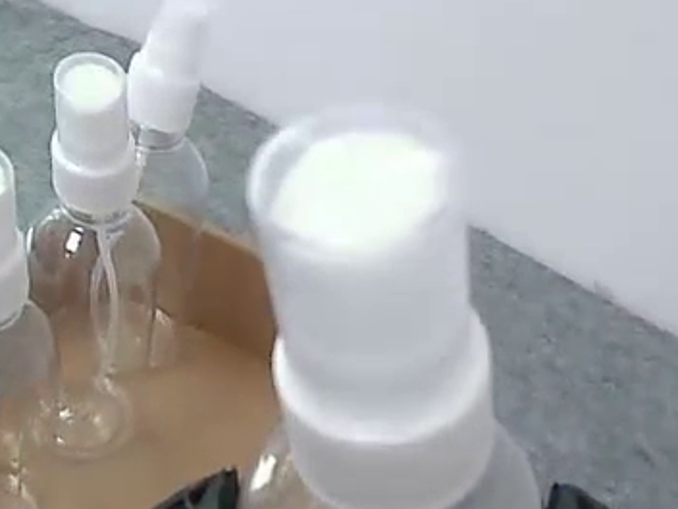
Please tell me the depth of the spot at (384, 91) as seen from the camera. Use m. Round it. Answer in a sentence.
Looking through the camera, the spot at (384, 91) is about 0.49 m away.

For the log: distance between the white wall at (634, 33) and the spot at (476, 118)? Use m. Round it. Reply in plain English.
Straight-line distance, the white wall at (634, 33) to the spot at (476, 118): 0.09 m.

From where this photo was taken, how far away is the white wall at (634, 33)? Use m. Round it. Answer in a sentence.
The white wall at (634, 33) sits 0.42 m from the camera.

